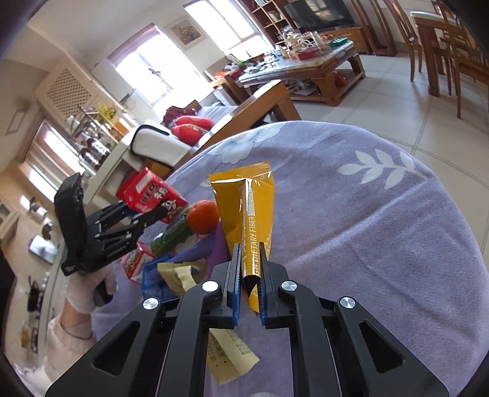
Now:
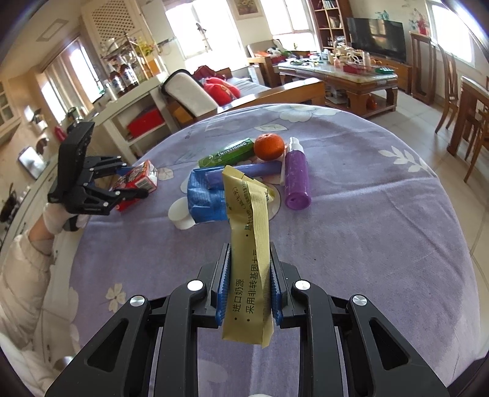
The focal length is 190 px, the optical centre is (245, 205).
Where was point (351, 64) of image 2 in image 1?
[305, 50]
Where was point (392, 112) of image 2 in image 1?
[363, 80]
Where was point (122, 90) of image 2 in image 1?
[97, 164]
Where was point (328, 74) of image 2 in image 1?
[287, 70]
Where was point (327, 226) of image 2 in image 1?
hidden
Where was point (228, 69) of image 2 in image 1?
[194, 101]
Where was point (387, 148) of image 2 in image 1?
[349, 159]
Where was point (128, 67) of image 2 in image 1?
[94, 140]
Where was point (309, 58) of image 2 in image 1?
[264, 61]
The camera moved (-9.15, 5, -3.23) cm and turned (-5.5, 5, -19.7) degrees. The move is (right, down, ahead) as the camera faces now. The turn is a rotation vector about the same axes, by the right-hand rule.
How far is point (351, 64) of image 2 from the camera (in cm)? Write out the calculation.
Same point in image 1: (305, 50)
Lens distortion: too large to triangulate
Depth by eye ≈ 122.6 cm
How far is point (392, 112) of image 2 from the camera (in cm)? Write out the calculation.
Same point in image 1: (363, 80)
Lens distortion: too large to triangulate
Depth by eye ≈ 139.8 cm
